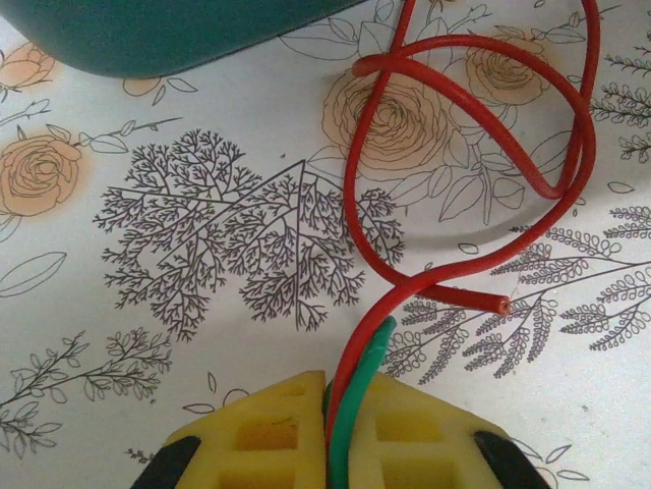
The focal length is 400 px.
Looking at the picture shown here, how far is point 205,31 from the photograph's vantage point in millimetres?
106

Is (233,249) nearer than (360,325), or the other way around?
(360,325)

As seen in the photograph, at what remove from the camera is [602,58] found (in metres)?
0.122

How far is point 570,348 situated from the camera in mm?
99

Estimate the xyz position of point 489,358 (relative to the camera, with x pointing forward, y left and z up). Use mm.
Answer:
(99, -40, -28)

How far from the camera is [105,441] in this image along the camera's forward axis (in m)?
0.095

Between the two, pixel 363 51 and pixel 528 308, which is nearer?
pixel 528 308

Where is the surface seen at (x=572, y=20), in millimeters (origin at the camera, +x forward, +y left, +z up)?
(126, -78, 72)

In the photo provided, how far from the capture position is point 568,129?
4.56 inches

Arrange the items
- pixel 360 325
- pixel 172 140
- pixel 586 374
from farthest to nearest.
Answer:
pixel 172 140 → pixel 586 374 → pixel 360 325

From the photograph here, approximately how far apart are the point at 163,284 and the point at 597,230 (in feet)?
0.389

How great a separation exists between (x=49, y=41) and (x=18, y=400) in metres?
0.092

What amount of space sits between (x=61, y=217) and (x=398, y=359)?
0.101 metres

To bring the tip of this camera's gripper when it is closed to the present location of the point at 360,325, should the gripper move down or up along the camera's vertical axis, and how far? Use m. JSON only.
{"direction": "up", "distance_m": 0.019}

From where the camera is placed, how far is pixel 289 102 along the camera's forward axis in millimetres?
120

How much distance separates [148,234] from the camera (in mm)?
110

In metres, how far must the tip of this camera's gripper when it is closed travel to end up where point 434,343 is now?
0.027

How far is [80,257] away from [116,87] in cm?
5.5

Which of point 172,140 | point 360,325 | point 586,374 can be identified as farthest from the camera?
point 172,140

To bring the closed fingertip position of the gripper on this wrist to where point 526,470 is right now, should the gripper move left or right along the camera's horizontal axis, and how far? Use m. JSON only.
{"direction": "right", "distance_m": 0.025}

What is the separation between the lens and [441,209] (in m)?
0.110

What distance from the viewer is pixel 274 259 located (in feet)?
0.351

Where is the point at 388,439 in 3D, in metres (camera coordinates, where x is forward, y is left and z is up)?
(0.072, -0.011, -0.036)

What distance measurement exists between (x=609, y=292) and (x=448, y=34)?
0.091 m

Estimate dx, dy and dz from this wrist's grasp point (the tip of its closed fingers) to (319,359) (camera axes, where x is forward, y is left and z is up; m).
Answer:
(0.006, 0.004, 0.006)

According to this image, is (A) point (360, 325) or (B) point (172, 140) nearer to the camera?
(A) point (360, 325)

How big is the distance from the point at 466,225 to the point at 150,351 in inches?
3.54
